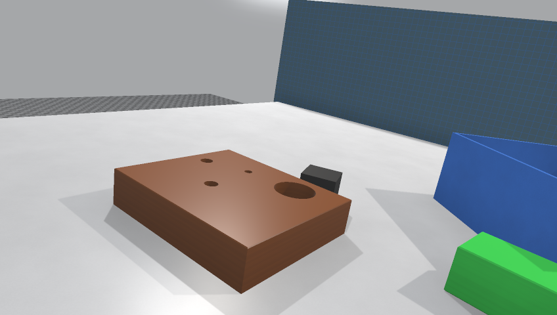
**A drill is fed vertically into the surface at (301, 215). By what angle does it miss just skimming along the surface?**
90 degrees.

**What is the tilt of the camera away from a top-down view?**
73 degrees.

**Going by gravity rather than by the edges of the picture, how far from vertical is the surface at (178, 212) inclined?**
0 degrees.

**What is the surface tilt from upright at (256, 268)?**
0 degrees.

